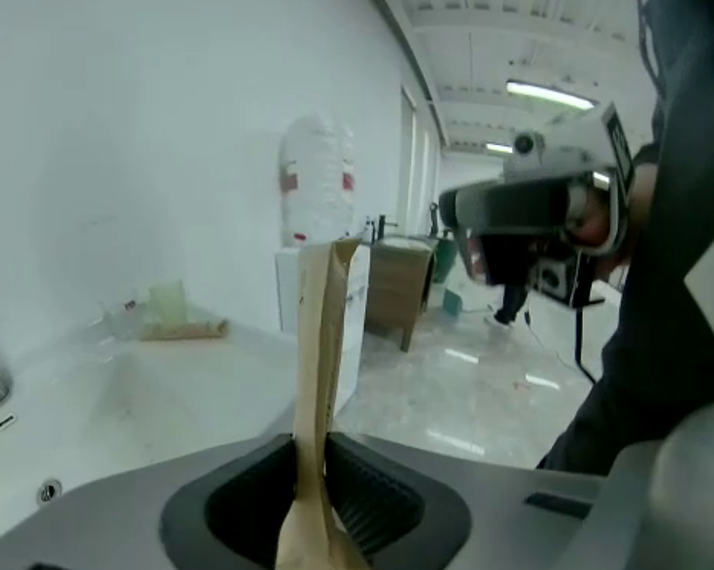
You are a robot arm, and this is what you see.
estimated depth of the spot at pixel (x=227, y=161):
24.1 in
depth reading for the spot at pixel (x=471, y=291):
130.9 in
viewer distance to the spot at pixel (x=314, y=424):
3.5 in
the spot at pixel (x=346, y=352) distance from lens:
39.9 in
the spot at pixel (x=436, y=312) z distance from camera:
100.1 in
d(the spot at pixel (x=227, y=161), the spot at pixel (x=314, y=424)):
30.9 in
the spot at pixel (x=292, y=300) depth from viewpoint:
36.4 in
